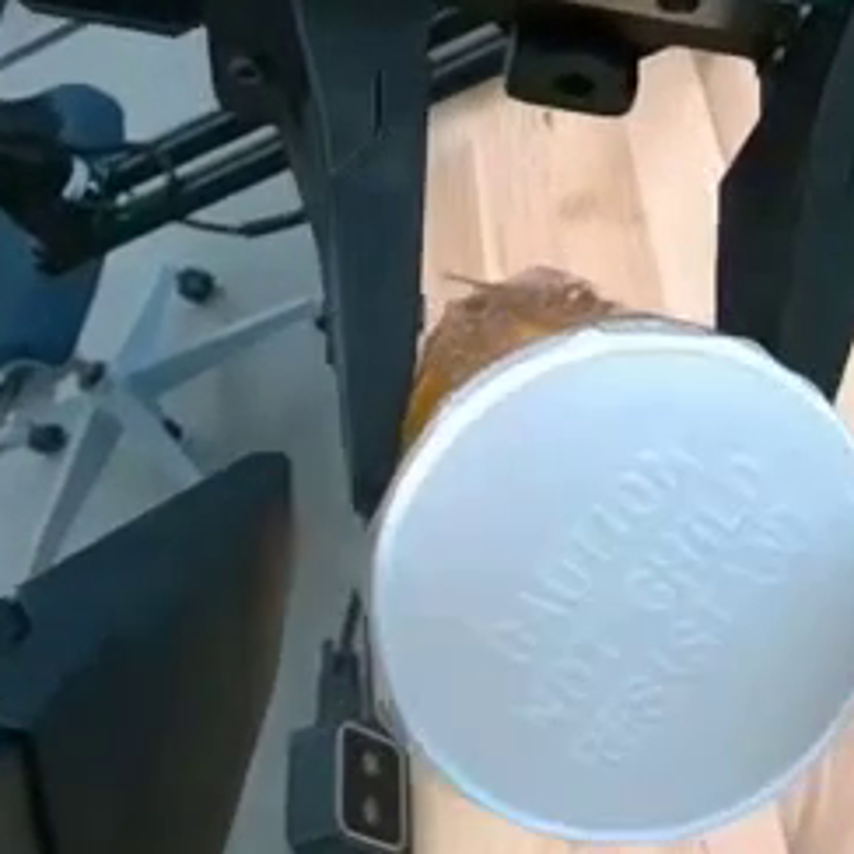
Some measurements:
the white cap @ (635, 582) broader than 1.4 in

Yes

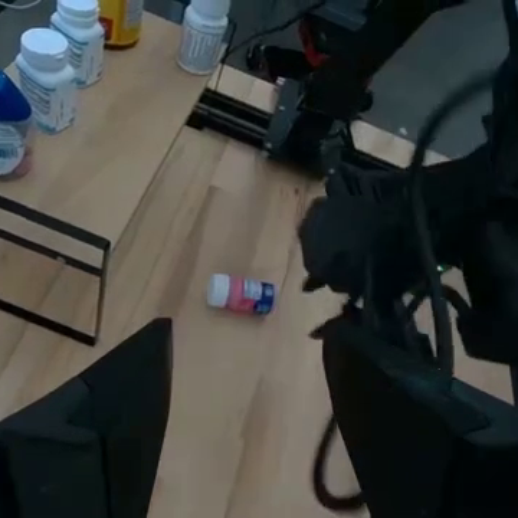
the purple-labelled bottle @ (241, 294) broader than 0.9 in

Yes

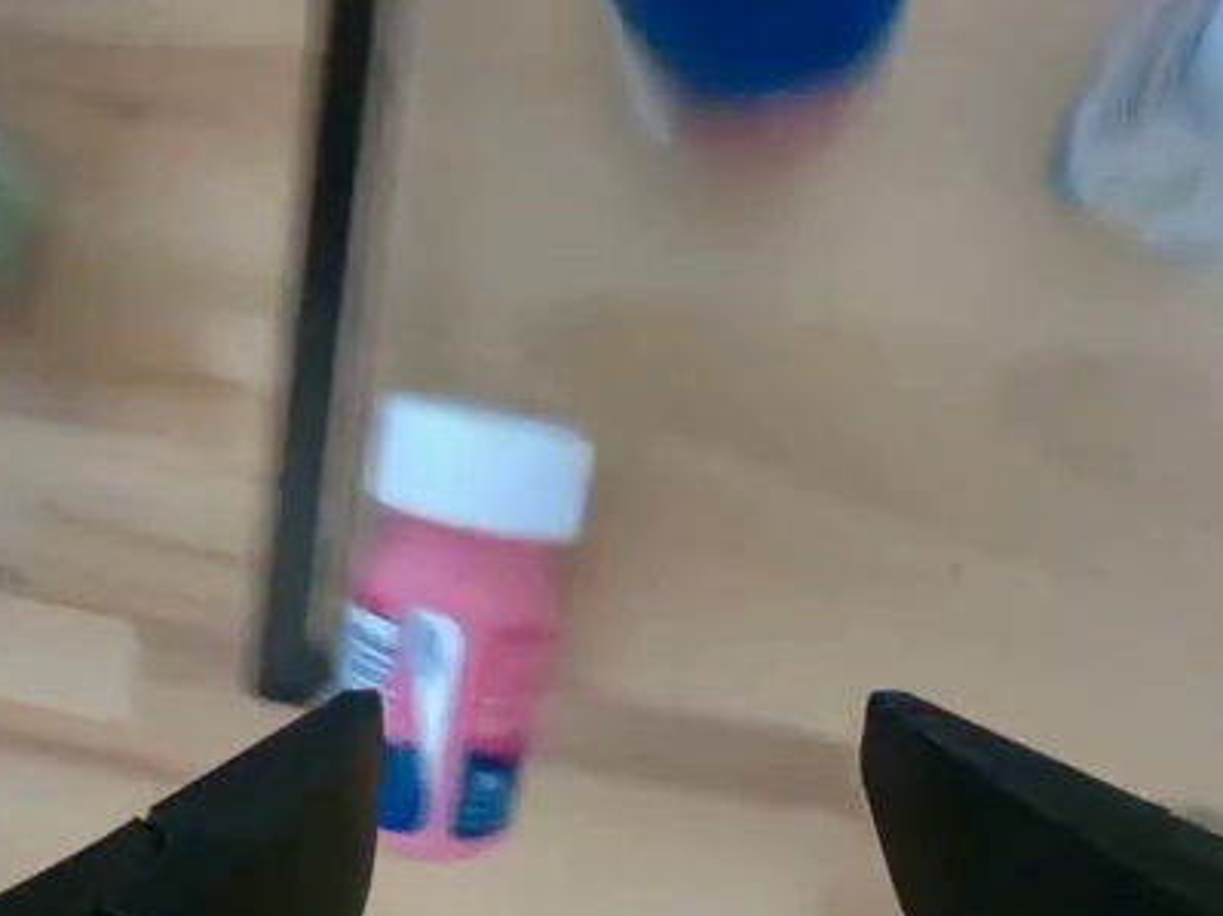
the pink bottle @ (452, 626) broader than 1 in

Yes

